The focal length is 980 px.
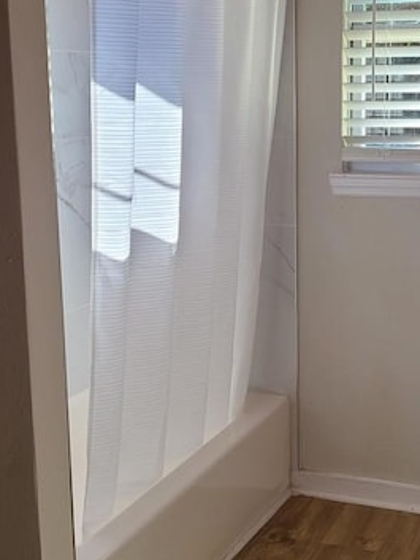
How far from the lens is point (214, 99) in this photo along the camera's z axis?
2528 millimetres

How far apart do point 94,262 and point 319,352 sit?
1.16 metres

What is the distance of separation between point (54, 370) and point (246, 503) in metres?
1.24

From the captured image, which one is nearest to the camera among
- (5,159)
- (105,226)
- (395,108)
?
(5,159)

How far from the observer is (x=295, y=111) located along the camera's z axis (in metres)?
3.05

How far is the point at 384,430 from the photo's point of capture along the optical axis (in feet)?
10.4

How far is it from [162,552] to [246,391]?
80cm

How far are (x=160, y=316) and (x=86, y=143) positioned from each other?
781mm

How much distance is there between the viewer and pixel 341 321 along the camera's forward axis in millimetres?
3143

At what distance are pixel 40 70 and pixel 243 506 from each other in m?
1.61

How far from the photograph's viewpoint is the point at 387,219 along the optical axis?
301 centimetres

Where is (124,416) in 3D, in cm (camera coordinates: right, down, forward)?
(-21, 33, 237)

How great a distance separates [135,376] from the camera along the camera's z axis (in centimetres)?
238

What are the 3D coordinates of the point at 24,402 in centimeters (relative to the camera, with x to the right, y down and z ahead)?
(-34, 23, 183)

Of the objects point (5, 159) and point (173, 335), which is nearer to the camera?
point (5, 159)

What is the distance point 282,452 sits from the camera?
3211 millimetres

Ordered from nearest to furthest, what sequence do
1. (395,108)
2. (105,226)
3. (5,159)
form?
(5,159)
(105,226)
(395,108)

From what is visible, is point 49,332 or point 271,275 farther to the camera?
point 271,275

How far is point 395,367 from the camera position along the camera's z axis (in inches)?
122

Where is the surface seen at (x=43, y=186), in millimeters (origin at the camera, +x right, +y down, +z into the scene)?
(-307, -173, 1809)

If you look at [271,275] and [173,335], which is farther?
[271,275]

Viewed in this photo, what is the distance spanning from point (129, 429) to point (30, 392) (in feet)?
1.97

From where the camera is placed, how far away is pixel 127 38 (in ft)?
7.17
